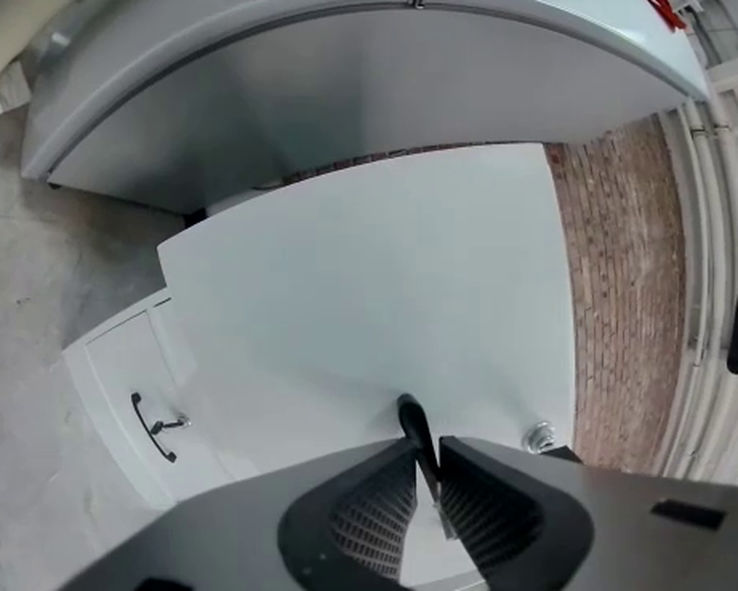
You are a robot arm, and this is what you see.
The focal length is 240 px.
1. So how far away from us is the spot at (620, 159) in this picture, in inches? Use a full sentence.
Along the camera's viewing axis, the spot at (620, 159) is 28.4 inches out.
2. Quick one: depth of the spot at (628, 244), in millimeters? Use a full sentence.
The spot at (628, 244) is at a depth of 761 millimeters.
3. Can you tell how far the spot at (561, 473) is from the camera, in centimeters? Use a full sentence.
Looking through the camera, the spot at (561, 473) is about 4.7 centimeters away.
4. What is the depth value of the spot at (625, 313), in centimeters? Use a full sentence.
The spot at (625, 313) is at a depth of 79.2 centimeters.
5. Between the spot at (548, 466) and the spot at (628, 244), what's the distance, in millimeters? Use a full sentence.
Measured point to point, the spot at (548, 466) and the spot at (628, 244) are 1417 millimeters apart.
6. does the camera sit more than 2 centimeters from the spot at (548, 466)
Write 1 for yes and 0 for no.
1
